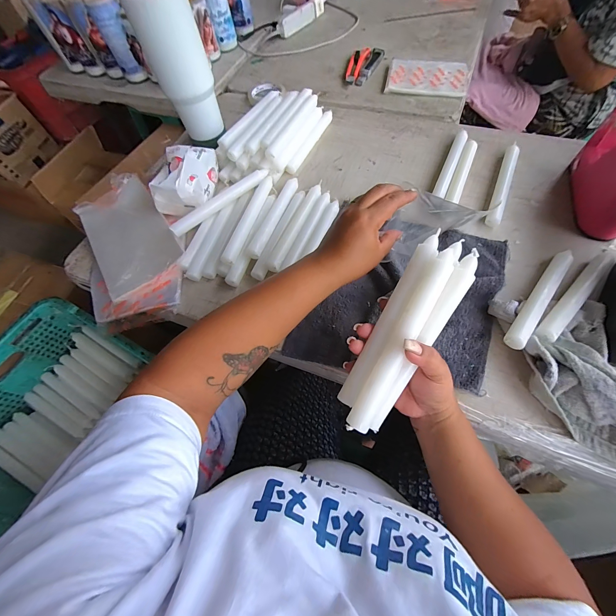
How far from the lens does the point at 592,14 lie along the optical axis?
705 millimetres

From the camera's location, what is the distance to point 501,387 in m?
0.35

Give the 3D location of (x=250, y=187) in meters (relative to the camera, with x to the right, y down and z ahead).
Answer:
(-0.106, -0.221, 0.525)

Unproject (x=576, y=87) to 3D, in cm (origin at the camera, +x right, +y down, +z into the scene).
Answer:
(77.0, -63.5, 80.6)

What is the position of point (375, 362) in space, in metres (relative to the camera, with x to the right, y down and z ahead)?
(0.067, 0.054, 0.286)

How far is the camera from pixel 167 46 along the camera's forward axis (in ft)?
1.56

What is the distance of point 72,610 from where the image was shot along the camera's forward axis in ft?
0.46

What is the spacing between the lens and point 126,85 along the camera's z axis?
818mm

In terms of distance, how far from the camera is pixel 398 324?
0.28 meters

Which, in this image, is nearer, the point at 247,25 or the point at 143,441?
the point at 143,441

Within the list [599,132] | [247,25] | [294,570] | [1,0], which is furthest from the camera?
[1,0]

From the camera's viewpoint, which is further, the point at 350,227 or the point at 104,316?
the point at 104,316

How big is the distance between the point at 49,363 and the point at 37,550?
75.7cm

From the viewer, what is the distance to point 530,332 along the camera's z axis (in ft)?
1.14

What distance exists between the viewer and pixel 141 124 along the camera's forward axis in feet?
5.15

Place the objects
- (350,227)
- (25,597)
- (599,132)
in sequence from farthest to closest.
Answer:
1. (599,132)
2. (350,227)
3. (25,597)

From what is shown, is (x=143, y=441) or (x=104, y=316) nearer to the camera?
(x=143, y=441)

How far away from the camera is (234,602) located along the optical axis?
6.50 inches

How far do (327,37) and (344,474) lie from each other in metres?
1.09

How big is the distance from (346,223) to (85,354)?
2.587ft

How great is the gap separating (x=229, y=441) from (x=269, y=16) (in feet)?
4.25

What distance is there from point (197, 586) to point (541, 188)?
0.69m

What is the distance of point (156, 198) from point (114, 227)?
0.10 m
